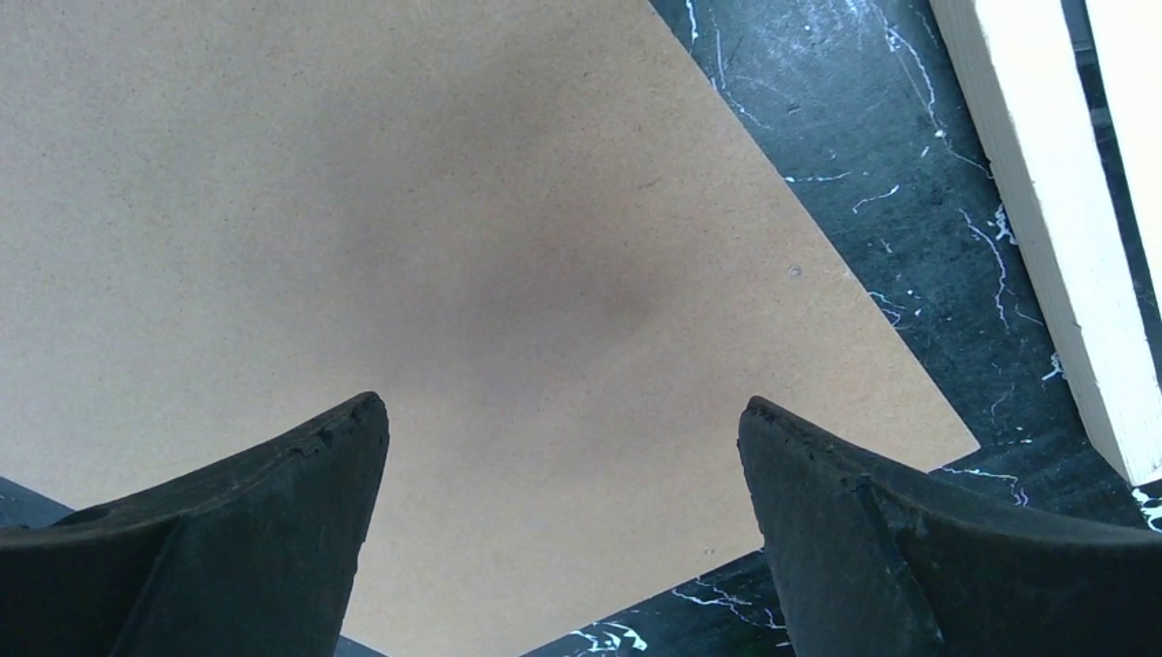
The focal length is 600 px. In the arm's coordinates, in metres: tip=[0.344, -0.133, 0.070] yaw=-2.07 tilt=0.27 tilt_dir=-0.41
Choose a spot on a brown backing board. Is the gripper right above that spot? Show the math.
Brown backing board: pixel (433, 201)
Spot straight below the gripper: (566, 304)
Offset right in the image ≈ -0.038 m
Offset up in the image ≈ 0.034 m
Image right, in the arm's axes = (cos(yaw), sin(yaw)) = (cos(-2.07), sin(-2.07)) = (-0.479, -0.878)
Image up, in the arm's axes = (-sin(yaw), cos(yaw)) = (0.878, -0.479)
Move = offset right · image right + offset up · image up = -0.038 · (-0.479, -0.878) + 0.034 · (0.878, -0.479) = (0.048, 0.017) m
Goal = tip + move = (0.344, -0.133) + (0.048, 0.017) = (0.392, -0.116) m
Length of the move = √(0.048² + 0.017²) = 0.051 m
Lined up (within 0.02 m)? 0.051 ≥ 0.02, so no
